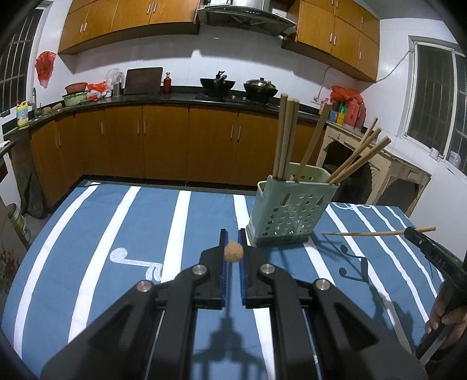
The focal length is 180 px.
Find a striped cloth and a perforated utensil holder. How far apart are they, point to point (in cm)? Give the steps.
Striped cloth: pixel (111, 236), depth ≈ 26.5 cm
Perforated utensil holder: pixel (287, 209), depth ≈ 27.4 cm
Gap in the image plane ≈ 31.4 cm
Depth gap = 27.4 - 26.5 = 0.9 cm
Straight-line distance = sqrt(gap in the image plane^2 + depth gap^2) = sqrt(31.4^2 + 0.9^2) = 31.4 cm
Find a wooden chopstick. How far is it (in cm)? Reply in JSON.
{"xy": [282, 104], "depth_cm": 14.9}
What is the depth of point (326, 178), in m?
0.29
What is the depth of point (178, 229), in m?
0.32
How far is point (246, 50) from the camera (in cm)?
141.3
